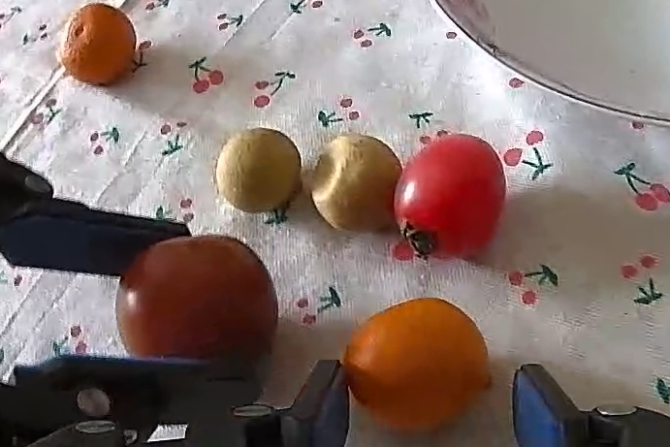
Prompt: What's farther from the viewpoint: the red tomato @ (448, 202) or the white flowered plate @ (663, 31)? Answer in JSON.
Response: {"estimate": "white flowered plate"}

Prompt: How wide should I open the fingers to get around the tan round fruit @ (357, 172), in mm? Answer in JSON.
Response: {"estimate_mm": 24}

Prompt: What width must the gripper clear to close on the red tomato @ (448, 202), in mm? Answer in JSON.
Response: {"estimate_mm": 28}

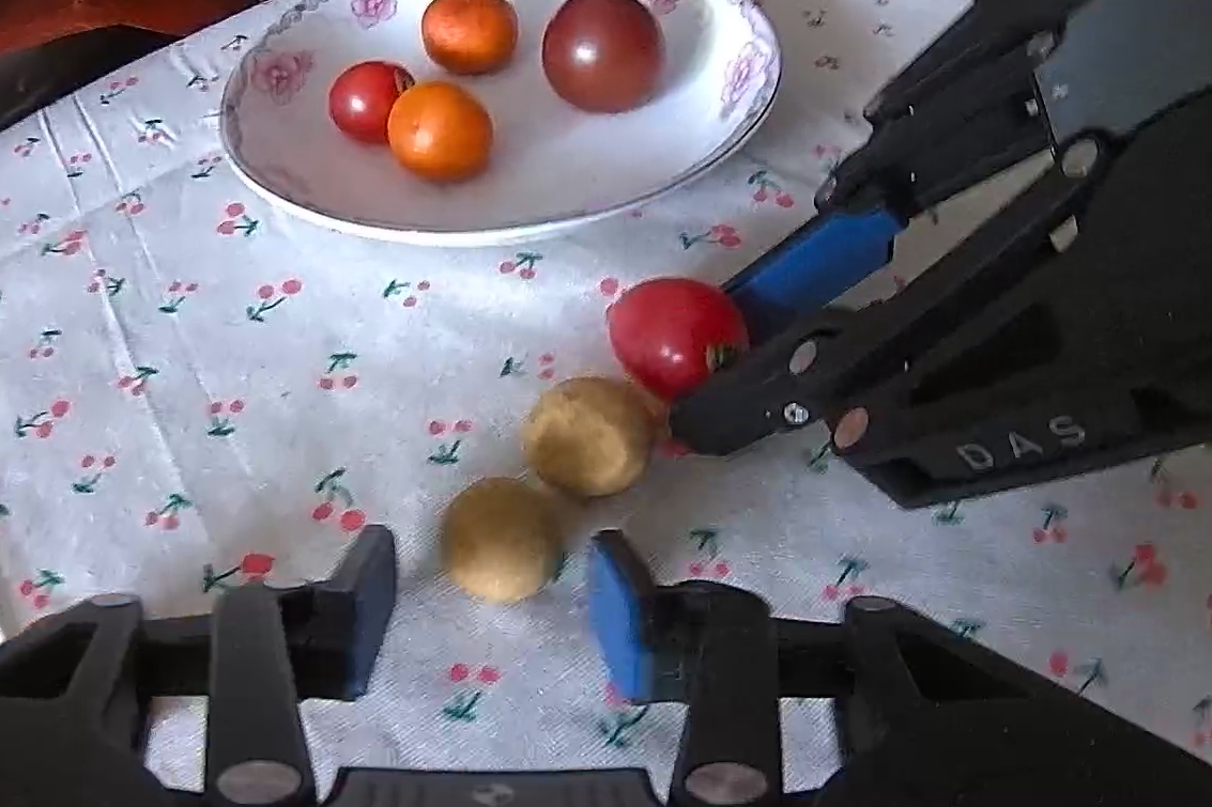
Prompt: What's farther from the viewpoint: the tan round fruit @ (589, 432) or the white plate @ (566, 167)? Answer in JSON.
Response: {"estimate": "white plate"}

